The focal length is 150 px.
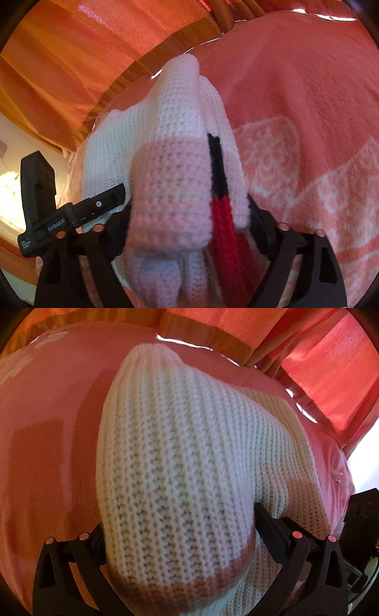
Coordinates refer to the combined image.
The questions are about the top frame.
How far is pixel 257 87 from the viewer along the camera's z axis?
15.3 centimetres

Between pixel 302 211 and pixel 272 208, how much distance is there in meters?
0.03

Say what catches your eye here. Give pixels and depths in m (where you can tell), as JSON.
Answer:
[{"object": "black-and-red strip", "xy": [221, 201]}, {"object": "patterned pink blanket", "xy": [308, 154], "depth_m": 0.094}]

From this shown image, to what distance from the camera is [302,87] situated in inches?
4.55

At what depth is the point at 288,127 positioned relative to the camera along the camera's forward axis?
0.11 meters

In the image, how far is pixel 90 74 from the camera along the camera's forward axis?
38.2 centimetres

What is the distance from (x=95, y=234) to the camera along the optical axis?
5.8 cm

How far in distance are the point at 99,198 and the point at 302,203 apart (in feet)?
0.57

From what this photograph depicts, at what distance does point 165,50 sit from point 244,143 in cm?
37.8

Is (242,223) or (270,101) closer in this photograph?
(242,223)

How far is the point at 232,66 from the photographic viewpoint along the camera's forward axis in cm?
19.7

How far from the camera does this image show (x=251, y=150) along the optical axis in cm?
12.7

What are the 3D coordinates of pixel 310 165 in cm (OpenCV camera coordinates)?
(10.2, 0.8, 9.0)

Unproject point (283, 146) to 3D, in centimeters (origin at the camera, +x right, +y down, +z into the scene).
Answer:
(8.5, -0.9, 11.0)

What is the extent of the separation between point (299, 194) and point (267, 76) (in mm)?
152

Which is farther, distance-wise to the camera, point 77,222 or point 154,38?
point 154,38

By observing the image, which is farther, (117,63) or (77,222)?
(117,63)

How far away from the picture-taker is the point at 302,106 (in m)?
0.11
